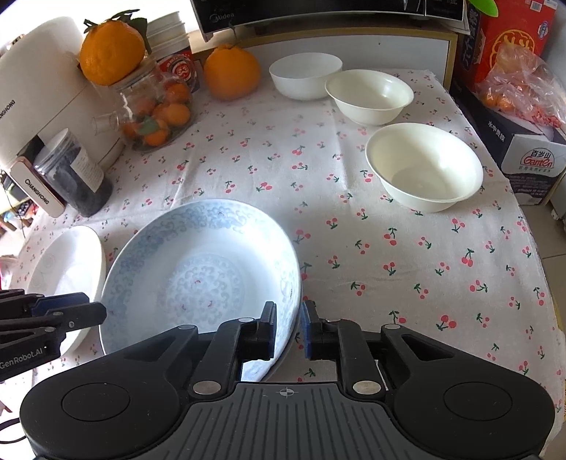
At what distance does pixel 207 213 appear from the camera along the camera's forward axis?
23.6 centimetres

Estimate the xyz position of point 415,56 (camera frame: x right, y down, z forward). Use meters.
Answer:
(0.248, -0.332, 0.395)

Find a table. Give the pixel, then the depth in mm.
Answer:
(396, 253), 217 mm

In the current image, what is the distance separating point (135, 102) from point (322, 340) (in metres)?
0.394

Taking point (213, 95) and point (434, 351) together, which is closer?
point (434, 351)

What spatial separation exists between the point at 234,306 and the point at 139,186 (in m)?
0.234

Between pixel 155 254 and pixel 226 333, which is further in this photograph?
pixel 155 254

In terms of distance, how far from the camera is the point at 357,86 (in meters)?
0.333

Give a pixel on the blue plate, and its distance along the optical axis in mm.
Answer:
[199, 267], 224 mm

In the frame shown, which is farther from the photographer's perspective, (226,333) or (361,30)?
(361,30)

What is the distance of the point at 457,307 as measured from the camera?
0.178 meters

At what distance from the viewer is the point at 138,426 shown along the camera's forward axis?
3.8 centimetres

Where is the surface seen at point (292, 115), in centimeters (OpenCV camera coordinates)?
(1.3, -15.8, 35.4)

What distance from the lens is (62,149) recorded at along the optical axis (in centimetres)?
24.6

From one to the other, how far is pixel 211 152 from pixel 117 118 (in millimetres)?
158

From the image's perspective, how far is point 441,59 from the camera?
1.278ft

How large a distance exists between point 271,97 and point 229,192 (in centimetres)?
20.1

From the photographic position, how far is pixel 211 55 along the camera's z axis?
0.358 m

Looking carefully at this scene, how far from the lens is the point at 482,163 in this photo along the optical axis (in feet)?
0.821
